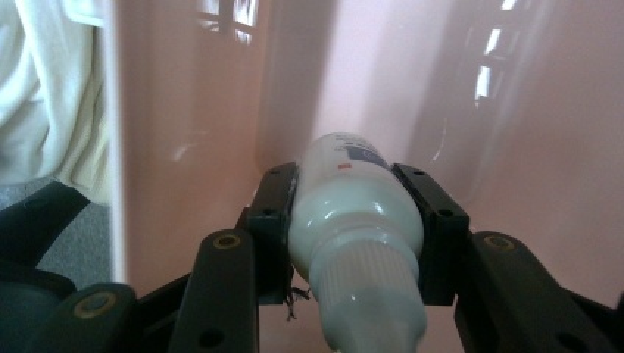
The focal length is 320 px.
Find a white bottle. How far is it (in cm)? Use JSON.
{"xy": [356, 225], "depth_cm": 6.7}
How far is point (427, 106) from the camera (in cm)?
18.0
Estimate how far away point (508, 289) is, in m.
0.057
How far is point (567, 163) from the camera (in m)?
0.185
